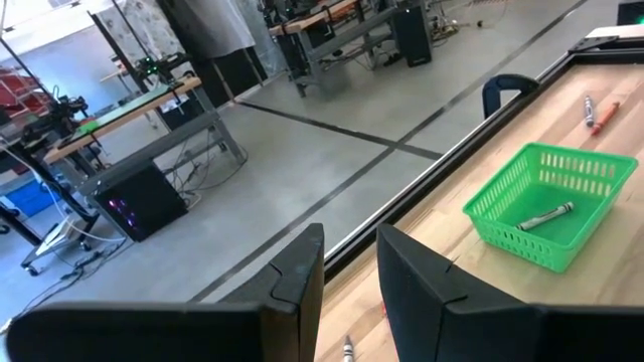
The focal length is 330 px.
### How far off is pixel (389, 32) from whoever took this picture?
Somewhere near 161.5 inches.

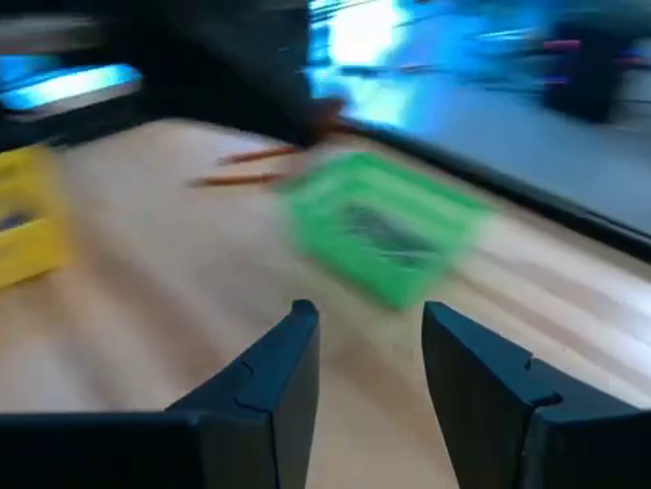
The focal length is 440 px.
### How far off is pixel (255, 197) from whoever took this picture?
Somewhere near 19.0 inches.

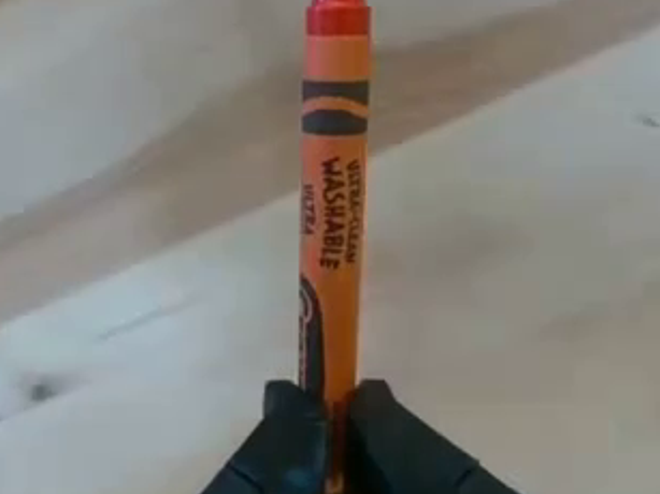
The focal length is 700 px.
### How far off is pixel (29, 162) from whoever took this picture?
Somewhere near 5.3 inches.

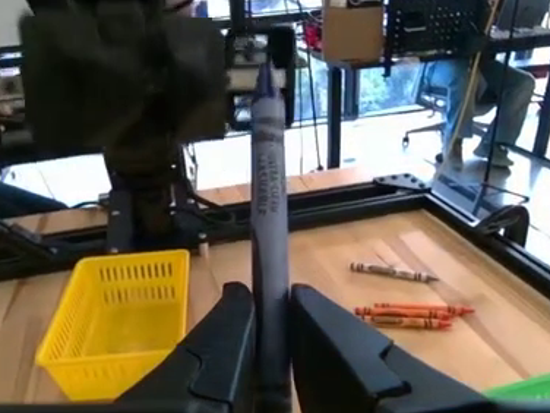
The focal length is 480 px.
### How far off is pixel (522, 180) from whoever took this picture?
Somewhere near 117.2 inches.

